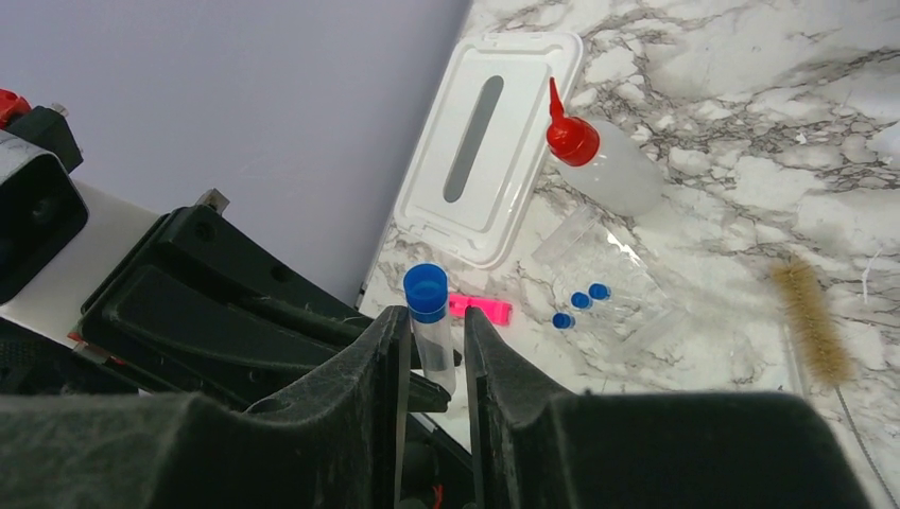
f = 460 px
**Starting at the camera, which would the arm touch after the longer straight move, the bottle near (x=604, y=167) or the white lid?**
the white lid

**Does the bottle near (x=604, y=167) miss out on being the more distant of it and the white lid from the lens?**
yes

